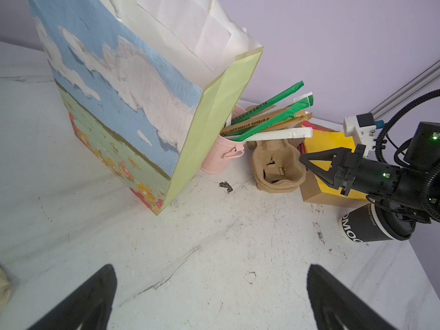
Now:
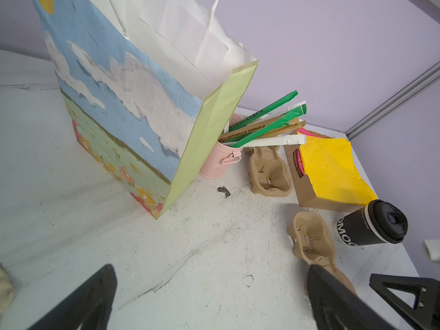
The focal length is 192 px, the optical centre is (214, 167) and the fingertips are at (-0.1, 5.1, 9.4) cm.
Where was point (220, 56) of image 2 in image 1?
[222, 43]
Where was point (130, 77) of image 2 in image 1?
[124, 64]
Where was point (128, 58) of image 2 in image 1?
[121, 43]
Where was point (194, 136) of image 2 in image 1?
[194, 128]
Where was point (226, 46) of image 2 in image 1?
[229, 31]
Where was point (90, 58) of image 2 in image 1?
[82, 45]
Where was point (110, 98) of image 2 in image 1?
[105, 88]
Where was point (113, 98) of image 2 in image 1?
[108, 89]
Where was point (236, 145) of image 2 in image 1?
[238, 139]
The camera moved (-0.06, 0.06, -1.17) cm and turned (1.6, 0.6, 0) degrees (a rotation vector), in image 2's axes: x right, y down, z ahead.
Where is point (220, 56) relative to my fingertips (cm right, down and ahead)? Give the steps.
Match in image 1: (222, 43)
Lens distortion: small
With the camera's turn undone = (222, 43) rotated by (-1.6, -0.6, 0) degrees = (220, 51)
Disparity in y = 51 - 56 = -5 px, too small to triangulate
Depth: about 22.6 cm
Right of the camera: about 0.7 cm
Down from the camera: about -12.3 cm
Offset = (right, down, depth) - fingertips = (0.7, -12.3, 22.6) - (-0.1, 5.1, 9.4) = (0.8, -17.4, 13.2) cm
Between the fingers? no
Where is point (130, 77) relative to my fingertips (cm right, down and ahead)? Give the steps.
Match in image 1: (124, 64)
Lens distortion: small
With the camera's turn undone = (124, 64) rotated by (-1.6, -0.6, 0) degrees = (123, 70)
Disparity in x = 123 - 130 = -7 px, too small to triangulate
Depth: about 16.6 cm
Right of the camera: about -7.3 cm
Down from the camera: about -7.3 cm
Offset = (right, down, depth) - fingertips = (-7.3, -7.3, 16.6) - (-0.1, 5.1, 9.4) = (-7.2, -12.4, 7.2) cm
Between the fingers? no
